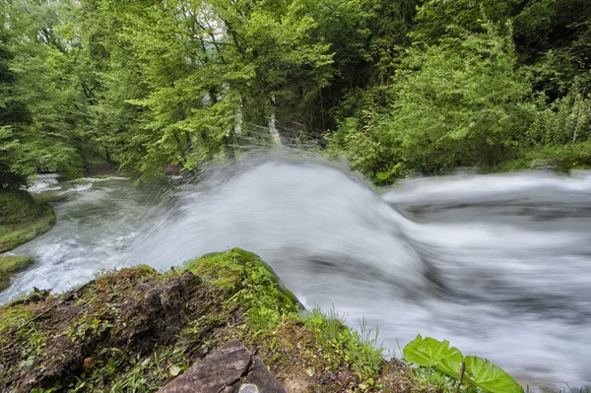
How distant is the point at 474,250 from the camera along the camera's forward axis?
14.3ft

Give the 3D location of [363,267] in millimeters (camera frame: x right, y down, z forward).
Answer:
(918, 951, 3734)

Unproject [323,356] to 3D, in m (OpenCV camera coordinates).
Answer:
(0.20, 1.12, 1.96)

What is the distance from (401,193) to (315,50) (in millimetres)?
6838

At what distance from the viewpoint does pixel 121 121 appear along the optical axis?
1491 cm

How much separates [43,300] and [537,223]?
22.1ft

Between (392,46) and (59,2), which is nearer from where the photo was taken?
(392,46)

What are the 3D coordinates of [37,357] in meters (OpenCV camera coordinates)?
(-1.77, 1.10, 1.91)

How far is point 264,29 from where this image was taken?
9.75 meters

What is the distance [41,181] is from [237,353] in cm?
2813

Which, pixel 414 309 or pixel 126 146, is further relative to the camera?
pixel 126 146

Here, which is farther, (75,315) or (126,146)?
(126,146)

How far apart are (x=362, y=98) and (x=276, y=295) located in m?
12.2

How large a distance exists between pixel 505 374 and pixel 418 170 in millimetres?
7810

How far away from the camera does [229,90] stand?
11281mm

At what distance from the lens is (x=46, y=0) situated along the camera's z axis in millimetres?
24938

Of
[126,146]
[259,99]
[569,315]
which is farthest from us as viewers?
[126,146]

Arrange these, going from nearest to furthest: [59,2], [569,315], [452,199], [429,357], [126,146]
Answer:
1. [429,357]
2. [569,315]
3. [452,199]
4. [126,146]
5. [59,2]

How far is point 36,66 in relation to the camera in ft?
50.6

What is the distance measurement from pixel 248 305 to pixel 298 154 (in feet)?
24.0

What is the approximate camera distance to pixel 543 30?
8.88 m

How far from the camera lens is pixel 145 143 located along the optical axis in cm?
1480

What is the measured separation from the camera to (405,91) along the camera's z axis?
890 cm
